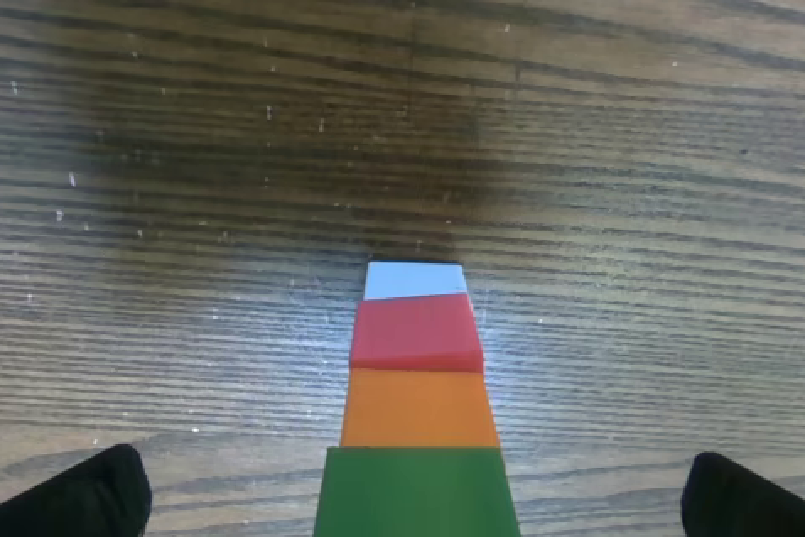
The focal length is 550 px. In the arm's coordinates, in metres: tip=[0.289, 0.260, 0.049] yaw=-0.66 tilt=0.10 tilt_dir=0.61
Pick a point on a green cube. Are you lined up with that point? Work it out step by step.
Green cube: pixel (416, 524)
Spot straight below the gripper: (410, 326)
Gap right in the picture ≈ -0.001 m
Gap up in the picture ≈ 0.011 m (measured parallel to the ground, though from here the point appears below the landing spot)
Picture right, in the arm's axes = (cos(yaw), sin(yaw)) = (cos(-0.66), sin(-0.66)) = (0.790, -0.613)
Picture up, in the arm's axes = (-sin(yaw), cos(yaw)) = (0.613, 0.790)
Move = gap right × picture right + gap up × picture up = -0.001 × (0.790, -0.613) + 0.011 × (0.613, 0.790) = (0.006, 0.009) m
Target = tip + move = (0.289, 0.260) + (0.006, 0.009) = (0.295, 0.269) m
Length of the move = √(0.006² + 0.009²) = 0.011 m
Lined up (within 0.02 m)? 0.011 < 0.02, so yes
